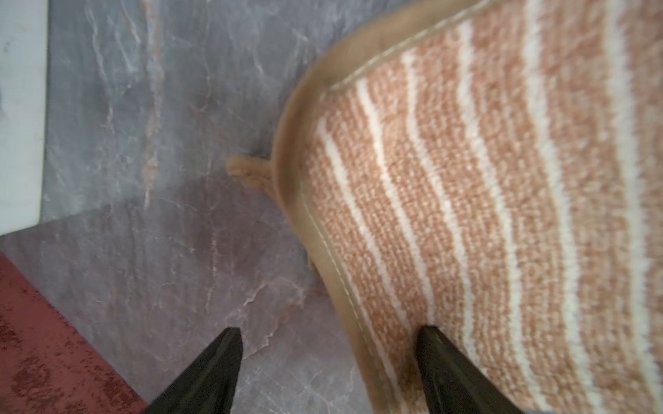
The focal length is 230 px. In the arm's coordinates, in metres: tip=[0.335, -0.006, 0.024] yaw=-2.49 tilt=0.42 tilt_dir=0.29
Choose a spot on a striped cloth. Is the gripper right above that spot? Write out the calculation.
Striped cloth: pixel (482, 158)
Going straight down, the gripper lands at: (335, 323)
Offset right in the image ≈ 0.043 m
Offset up in the image ≈ 0.069 m
Image right, in the arm's axes = (cos(yaw), sin(yaw)) = (cos(-2.49), sin(-2.49)) = (-0.795, -0.606)
Image up, in the arm's axes = (-sin(yaw), cos(yaw)) = (0.606, -0.795)
Move = offset right × image right + offset up × image up = 0.043 × (-0.795, -0.606) + 0.069 × (0.606, -0.795) = (0.008, -0.081) m
Target = tip + move = (0.335, -0.006) + (0.008, -0.081) = (0.343, -0.087) m
Length of the move = √(0.008² + (-0.081)²) = 0.081 m
Lined up (within 0.02 m)? 0.081 ≥ 0.02, so no
